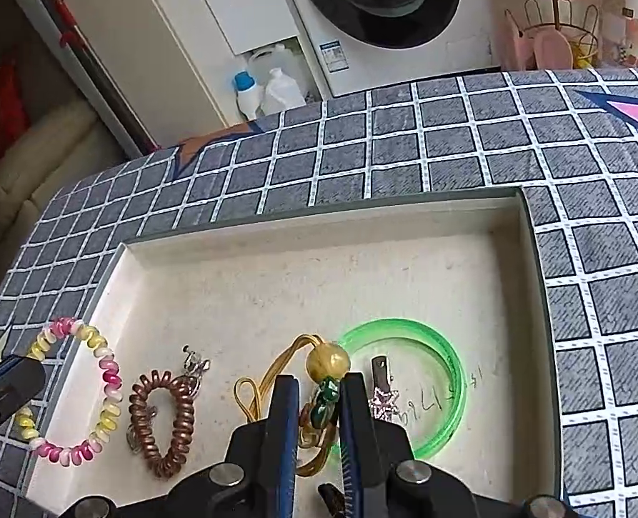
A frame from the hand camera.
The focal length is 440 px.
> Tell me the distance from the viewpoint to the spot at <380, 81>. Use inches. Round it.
Roughly 55 inches.
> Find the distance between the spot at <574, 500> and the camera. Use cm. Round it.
Roughly 15 centimeters.
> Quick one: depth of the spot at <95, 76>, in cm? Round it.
Roughly 109 centimeters.
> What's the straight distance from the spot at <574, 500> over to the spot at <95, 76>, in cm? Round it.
Roughly 137 centimeters.
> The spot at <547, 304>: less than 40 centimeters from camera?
Yes.
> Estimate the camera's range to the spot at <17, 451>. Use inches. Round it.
Roughly 11 inches.
